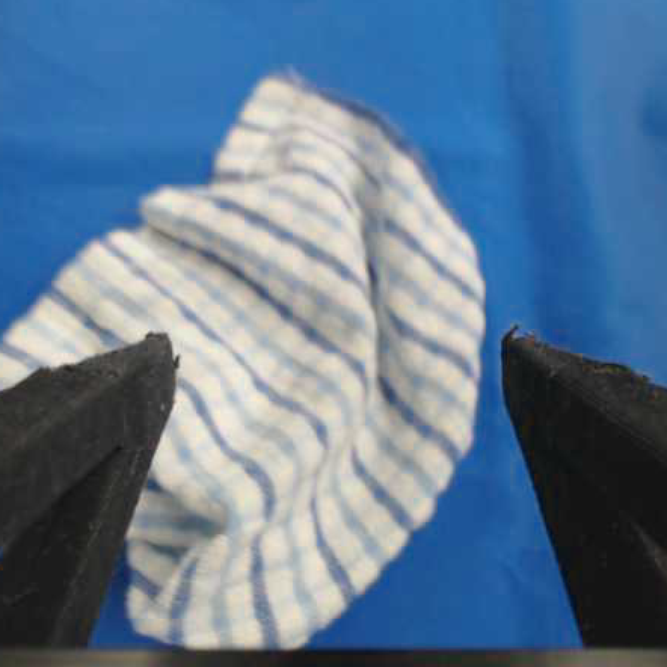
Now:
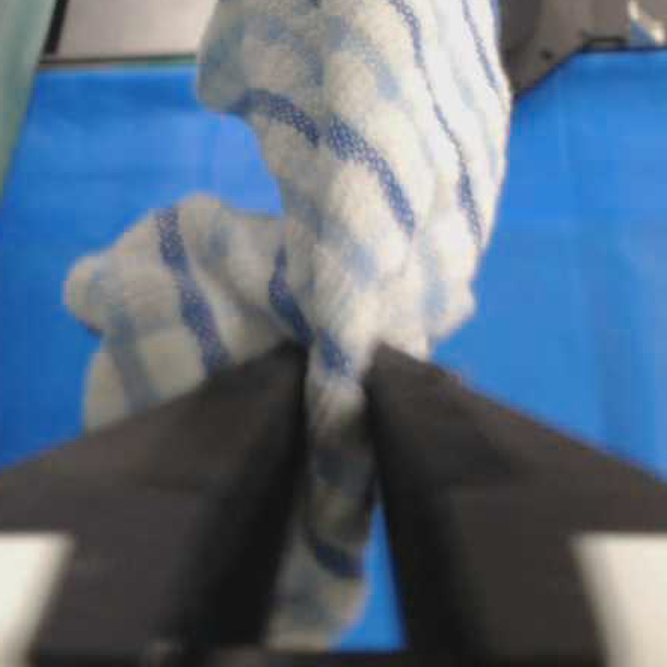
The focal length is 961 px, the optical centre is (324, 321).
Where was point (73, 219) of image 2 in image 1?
out of view
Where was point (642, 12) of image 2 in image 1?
out of view
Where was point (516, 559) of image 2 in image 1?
on the gripper
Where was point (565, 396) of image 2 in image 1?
[454, 29]
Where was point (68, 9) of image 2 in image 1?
out of view
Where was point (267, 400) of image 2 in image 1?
on the gripper
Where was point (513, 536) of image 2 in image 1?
on the gripper
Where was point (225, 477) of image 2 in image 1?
on the gripper
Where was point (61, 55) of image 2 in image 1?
out of view
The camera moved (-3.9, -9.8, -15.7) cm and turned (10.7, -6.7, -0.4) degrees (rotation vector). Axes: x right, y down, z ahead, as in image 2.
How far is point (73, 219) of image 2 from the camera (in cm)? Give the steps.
In image 1: out of view, so can't triangulate
Estimated depth: about 73.9 cm
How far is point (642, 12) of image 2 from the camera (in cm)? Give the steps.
In image 1: out of view, so can't triangulate
Estimated depth: about 80.9 cm
